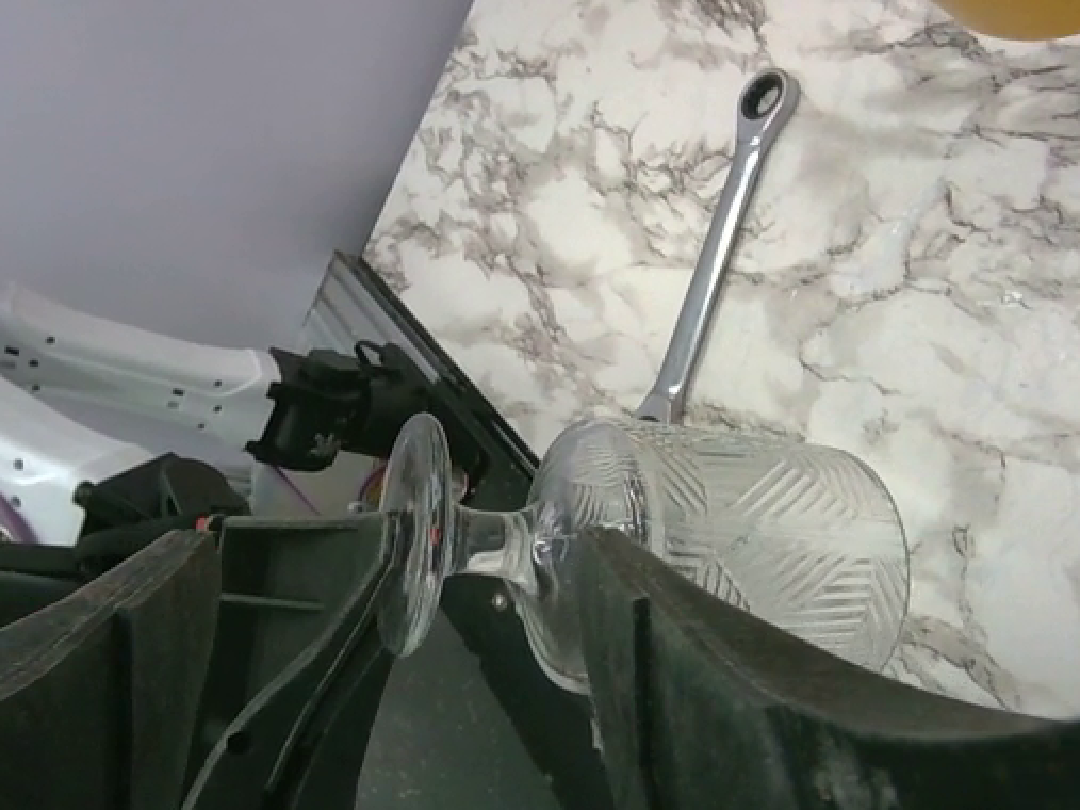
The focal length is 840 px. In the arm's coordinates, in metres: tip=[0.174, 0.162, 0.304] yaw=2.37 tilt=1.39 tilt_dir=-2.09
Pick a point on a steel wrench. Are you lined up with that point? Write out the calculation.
Steel wrench: at (770, 96)
Where the gripper would land if lowered vertically: (1064, 649)
Gap right in the picture ≈ -0.060 m
Gap up in the picture ≈ 0.307 m
Picture right, in the arm's axes = (cos(yaw), sin(yaw)) = (cos(2.37), sin(2.37)) = (-0.717, 0.697)
Picture up, in the arm's axes = (-sin(yaw), cos(yaw)) = (-0.697, -0.717)
Move = gap right × picture right + gap up × picture up = -0.060 × (-0.717, 0.697) + 0.307 × (-0.697, -0.717) = (-0.171, -0.262) m
Goal = tip + move = (0.174, 0.162) + (-0.171, -0.262) = (0.003, -0.100) m
Distance to move = √((-0.171)² + (-0.262)²) = 0.313 m
Lined up (within 0.02 m)? 0.313 ≥ 0.02, so no
